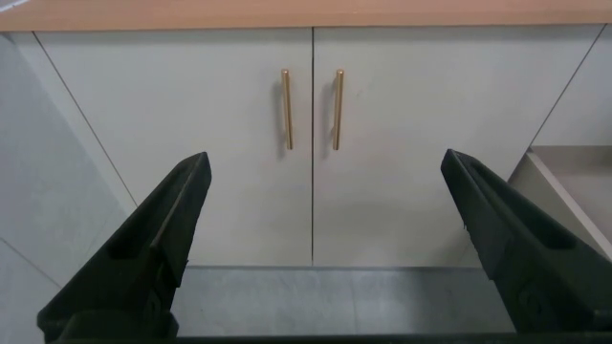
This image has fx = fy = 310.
<question>What depth would a depth sensor at the camera report for the surface at column 316, row 229, in mm? Leave out the unit.</question>
<answer>734</answer>
<question>Camera distance of the surface at column 595, row 50, in mm? Leave out the unit.</question>
<answer>443</answer>
<question>The surface at column 292, row 91 is how far from the camera, in mm? Leave out the unit.</question>
<answer>480</answer>
<question>I'd like to know how much farther the surface at column 295, row 269 is than the surface at column 463, row 19 from where the camera is. [mm] Leave out the unit.</question>
<answer>555</answer>
<question>What's the camera depth reading for the surface at column 596, row 108, in mm? Leave out the unit.</question>
<answer>518</answer>
<question>is the surface at column 342, row 208 closer than 2000mm to the camera
Return a boolean.</question>
<answer>true</answer>
